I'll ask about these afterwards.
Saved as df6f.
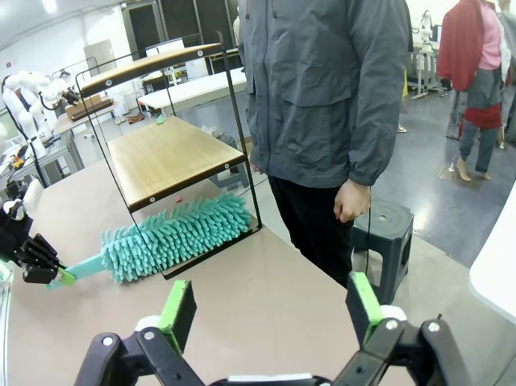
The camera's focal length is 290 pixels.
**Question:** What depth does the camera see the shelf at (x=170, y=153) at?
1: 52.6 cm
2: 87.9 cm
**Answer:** 1

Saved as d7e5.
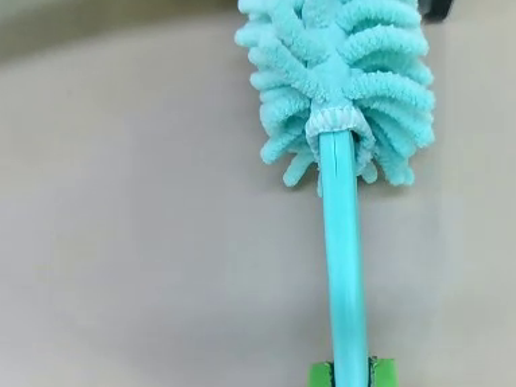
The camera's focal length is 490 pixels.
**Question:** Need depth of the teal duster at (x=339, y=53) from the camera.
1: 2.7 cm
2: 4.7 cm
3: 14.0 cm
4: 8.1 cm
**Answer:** 3

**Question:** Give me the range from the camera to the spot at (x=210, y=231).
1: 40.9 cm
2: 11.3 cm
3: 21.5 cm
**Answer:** 3

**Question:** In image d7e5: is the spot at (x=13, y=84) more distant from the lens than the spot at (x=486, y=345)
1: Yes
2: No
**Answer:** 1

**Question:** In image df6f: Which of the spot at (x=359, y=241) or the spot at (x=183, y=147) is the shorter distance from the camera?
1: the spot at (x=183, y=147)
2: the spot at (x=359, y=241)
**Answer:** 1

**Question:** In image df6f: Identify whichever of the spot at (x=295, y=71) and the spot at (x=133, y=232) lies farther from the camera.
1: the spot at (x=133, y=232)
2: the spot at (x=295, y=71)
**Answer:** 2

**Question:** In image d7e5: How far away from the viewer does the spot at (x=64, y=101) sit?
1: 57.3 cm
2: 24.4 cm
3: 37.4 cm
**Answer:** 2

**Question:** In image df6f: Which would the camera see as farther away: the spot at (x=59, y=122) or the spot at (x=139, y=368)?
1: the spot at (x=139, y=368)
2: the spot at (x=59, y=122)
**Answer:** 2

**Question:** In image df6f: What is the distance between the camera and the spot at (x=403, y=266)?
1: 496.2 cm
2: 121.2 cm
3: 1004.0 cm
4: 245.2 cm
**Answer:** 2

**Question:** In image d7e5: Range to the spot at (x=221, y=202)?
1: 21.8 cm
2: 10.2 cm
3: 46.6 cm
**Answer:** 1

